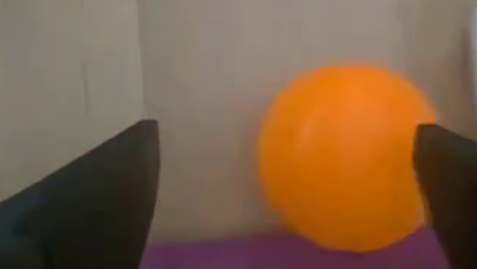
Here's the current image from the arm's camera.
(1) Hit the orange ball sideways toward the nearest side edge of the frame. Which way is that, right or left?
Solution: right
(2) Suppose the photo fades out column by column, beginning on the left. Is the orange ball gone before the middle of the picture?
Solution: no
